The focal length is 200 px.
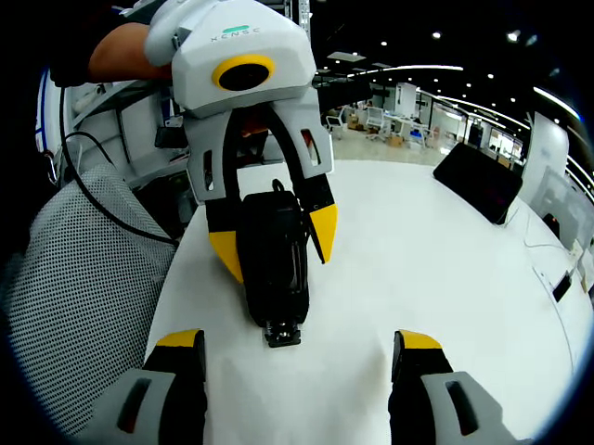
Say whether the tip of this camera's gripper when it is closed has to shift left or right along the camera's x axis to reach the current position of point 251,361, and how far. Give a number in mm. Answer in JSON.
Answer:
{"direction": "left", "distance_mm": 41}

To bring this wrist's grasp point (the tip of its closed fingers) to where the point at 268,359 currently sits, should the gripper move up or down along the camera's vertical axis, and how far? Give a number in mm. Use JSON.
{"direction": "down", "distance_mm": 32}

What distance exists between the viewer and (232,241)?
13.6cm

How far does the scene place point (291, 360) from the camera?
126 mm

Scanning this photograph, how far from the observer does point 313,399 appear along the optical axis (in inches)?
3.99

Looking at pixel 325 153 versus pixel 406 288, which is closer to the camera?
pixel 325 153

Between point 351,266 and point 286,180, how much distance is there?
249 millimetres

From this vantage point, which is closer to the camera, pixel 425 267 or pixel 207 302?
pixel 207 302

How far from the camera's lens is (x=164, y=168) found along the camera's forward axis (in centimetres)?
85.0

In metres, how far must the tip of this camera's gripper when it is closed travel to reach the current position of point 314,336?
0.026

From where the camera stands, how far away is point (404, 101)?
3.893 metres

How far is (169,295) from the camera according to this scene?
0.167 meters

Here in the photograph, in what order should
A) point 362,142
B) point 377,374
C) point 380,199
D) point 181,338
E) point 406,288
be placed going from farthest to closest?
point 362,142
point 380,199
point 406,288
point 377,374
point 181,338

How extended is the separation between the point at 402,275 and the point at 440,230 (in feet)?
0.423

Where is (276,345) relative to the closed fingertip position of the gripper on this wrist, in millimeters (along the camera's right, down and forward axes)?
(-21, 21, 5)

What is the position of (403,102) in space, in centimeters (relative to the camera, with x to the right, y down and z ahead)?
(285.7, -366.0, 391.9)

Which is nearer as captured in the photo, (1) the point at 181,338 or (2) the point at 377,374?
(1) the point at 181,338

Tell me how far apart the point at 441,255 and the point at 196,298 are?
28.7cm

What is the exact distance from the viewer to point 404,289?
17.0cm

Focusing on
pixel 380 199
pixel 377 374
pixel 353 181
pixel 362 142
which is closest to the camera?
pixel 377 374

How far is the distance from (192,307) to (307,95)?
0.203 m

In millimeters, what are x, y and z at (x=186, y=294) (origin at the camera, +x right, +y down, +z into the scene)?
(-115, 60, 170)

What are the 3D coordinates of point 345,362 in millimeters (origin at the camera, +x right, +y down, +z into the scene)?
(35, 96, 122)

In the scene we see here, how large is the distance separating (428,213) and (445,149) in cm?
510.2

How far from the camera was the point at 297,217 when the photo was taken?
0.126 meters

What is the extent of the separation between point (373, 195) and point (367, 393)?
11.63 inches

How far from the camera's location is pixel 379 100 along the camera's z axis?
13.797 ft
